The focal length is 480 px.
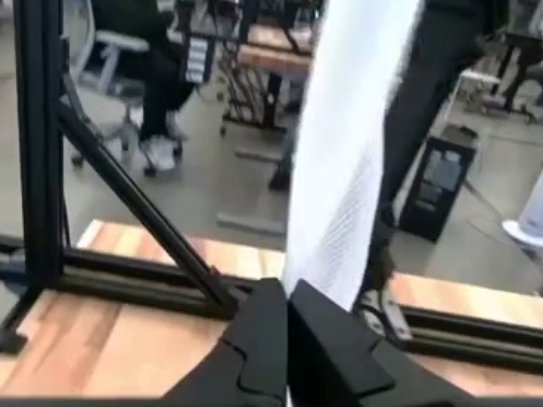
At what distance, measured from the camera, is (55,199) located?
0.51 m

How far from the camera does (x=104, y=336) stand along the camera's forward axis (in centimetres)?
50.0

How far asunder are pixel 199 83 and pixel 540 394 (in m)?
1.66

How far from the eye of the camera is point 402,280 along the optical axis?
731mm

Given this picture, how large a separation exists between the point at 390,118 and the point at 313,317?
0.44m

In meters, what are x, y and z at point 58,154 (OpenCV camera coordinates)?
(-0.223, -0.052, 0.483)

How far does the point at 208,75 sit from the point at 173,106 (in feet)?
1.86

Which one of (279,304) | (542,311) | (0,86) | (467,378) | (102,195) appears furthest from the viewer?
(0,86)

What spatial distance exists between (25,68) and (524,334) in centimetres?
66.5

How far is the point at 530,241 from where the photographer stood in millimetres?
2642

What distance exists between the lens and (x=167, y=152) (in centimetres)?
257.8

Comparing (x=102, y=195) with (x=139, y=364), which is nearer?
(x=139, y=364)

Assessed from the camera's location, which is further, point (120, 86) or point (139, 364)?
point (120, 86)

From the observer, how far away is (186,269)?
1.772 ft

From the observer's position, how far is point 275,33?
2108 mm

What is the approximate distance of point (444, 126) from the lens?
2536mm

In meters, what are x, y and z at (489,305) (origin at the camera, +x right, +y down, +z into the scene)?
(0.314, 0.150, 0.715)

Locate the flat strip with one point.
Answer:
(326, 277)
